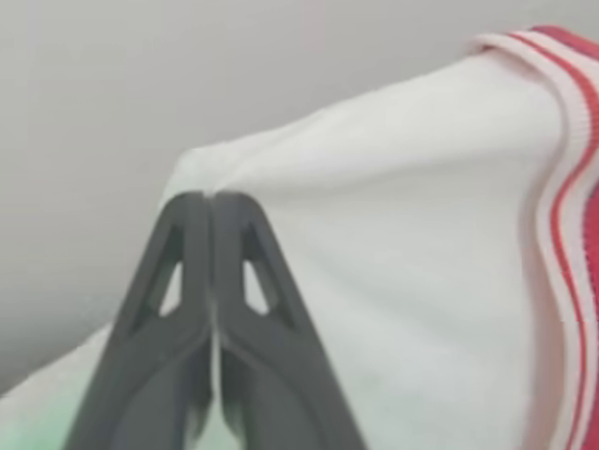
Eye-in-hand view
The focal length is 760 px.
distance the surface at (422, 34) and the surface at (389, 44)
Reply in plain English. From the surface at (422, 34) to the surface at (389, 44) it is 0.022 m.
How long would a straight line from the surface at (320, 44) to the surface at (264, 99) be? Reply in plain English. Taking depth into account, the surface at (320, 44) and the surface at (264, 99) are 0.044 m apart.
Tell me the distance from the viewpoint to the surface at (142, 113). Reply in plain English. The surface at (142, 113) has a depth from the camera of 0.403 m.
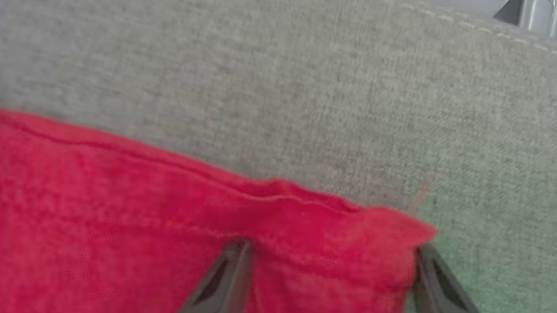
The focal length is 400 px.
distance the surface at (552, 216) and the surface at (436, 189)
Reply in plain English. From the surface at (552, 216) to the surface at (436, 189) it is 0.042 m.
How long would a straight line from the surface at (493, 187) to the surface at (482, 237) be? Reply in plain English. Taking depth into account, the surface at (493, 187) and the surface at (482, 237) are 0.017 m apart.
Tell me the distance from the viewpoint to the surface at (552, 216). Reply in plain English. The surface at (552, 216) has a depth from the camera of 0.124 m.
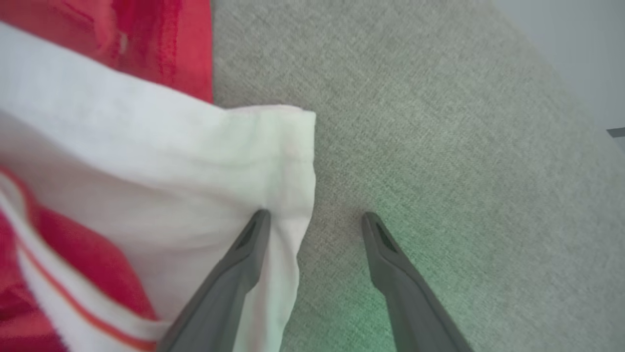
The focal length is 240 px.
distance the surface at (553, 266) and the surface at (534, 173)
Reply in plain English. From the surface at (553, 266) to the surface at (534, 173) it is 0.054 m.
How long would a straight line from the surface at (532, 209) to the surface at (322, 61) be? Reply in plain English. Taking depth into account, the surface at (532, 209) and the surface at (322, 61) are 0.134 m apart.
Tell me the distance from the viewpoint to the surface at (403, 51). Reply in plain English. The surface at (403, 51) has a depth from the camera of 0.113 m.
